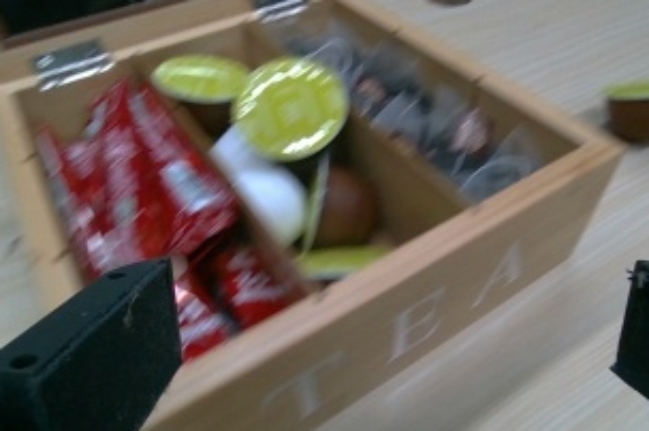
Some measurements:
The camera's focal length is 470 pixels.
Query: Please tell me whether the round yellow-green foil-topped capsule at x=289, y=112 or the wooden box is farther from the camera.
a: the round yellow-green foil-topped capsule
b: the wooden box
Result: a
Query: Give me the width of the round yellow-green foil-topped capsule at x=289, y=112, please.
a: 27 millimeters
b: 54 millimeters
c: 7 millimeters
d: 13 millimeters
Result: b
